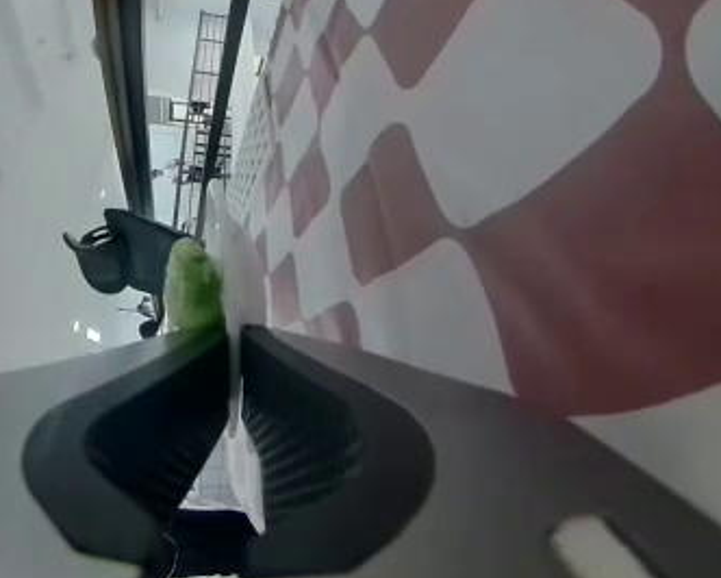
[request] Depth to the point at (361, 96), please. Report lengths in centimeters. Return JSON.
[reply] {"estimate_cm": 18.8}
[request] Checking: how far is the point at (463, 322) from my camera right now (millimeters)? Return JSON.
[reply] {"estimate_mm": 137}
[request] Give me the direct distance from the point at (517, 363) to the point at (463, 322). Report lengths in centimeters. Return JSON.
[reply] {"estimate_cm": 2.7}
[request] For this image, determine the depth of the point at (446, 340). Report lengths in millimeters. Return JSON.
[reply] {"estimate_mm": 146}
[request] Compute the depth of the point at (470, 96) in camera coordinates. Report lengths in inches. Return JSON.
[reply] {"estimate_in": 4.7}
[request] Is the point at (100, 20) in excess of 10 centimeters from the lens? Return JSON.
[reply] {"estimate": true}
